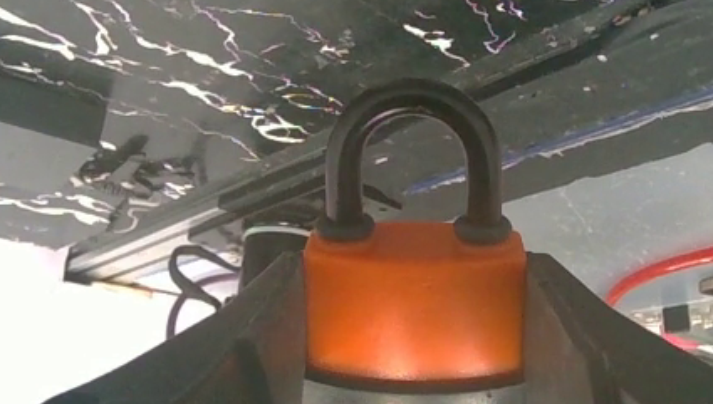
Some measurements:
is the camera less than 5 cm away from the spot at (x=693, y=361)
No.
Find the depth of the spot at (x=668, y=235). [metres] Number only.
0.558
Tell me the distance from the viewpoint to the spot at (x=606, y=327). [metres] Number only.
0.098
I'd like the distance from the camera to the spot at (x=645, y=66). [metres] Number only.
0.339
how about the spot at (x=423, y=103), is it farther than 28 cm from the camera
No.
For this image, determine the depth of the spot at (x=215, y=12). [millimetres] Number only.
323
